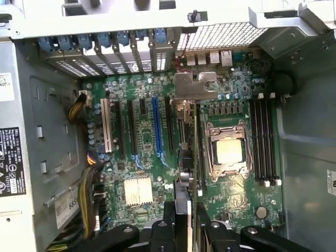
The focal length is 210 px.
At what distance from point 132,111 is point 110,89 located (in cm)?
5.3

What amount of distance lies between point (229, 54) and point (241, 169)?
18.7 centimetres

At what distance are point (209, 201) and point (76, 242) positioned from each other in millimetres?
209

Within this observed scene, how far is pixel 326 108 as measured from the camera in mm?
248

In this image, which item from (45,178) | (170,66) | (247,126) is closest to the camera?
(45,178)

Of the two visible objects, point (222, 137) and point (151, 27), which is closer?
point (151, 27)

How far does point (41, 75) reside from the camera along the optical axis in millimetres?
228

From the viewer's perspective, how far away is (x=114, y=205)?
13.49 inches

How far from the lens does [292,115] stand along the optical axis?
317 millimetres

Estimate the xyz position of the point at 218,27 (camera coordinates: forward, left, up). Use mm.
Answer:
(222, -56, 109)

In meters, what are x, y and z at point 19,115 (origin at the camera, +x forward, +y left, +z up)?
(0.191, 0.138, 0.012)

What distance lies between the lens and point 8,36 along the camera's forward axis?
0.606 ft

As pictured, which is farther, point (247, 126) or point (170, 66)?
point (247, 126)

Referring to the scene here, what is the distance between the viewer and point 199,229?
10.3 centimetres

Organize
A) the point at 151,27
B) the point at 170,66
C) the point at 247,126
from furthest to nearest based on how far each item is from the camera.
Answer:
the point at 247,126
the point at 170,66
the point at 151,27

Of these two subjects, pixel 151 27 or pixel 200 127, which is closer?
pixel 151 27

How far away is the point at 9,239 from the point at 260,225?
0.354m

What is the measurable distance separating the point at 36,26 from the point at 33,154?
0.120m

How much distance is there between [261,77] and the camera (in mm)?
350

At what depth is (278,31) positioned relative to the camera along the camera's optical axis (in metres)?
0.245

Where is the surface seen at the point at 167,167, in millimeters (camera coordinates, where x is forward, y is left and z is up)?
(346, 1, -66)

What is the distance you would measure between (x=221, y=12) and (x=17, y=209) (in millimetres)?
269

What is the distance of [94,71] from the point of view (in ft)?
0.990
